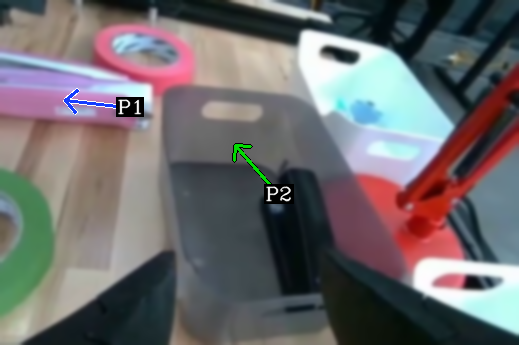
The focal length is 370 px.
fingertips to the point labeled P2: 0.262 metres.
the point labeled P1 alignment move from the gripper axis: Left: 0.155 metres, up: 0.025 metres.
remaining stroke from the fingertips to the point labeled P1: 0.255 metres.
